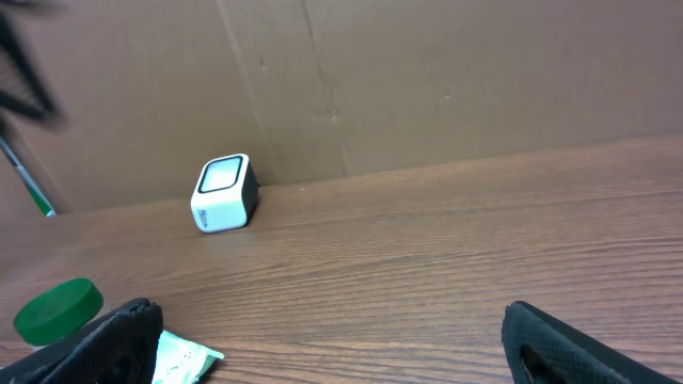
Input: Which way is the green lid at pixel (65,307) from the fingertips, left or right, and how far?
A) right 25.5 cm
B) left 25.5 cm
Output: B
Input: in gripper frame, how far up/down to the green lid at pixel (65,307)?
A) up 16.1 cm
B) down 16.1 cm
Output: B
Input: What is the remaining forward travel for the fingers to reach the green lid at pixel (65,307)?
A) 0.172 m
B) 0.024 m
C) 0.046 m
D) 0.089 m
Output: A
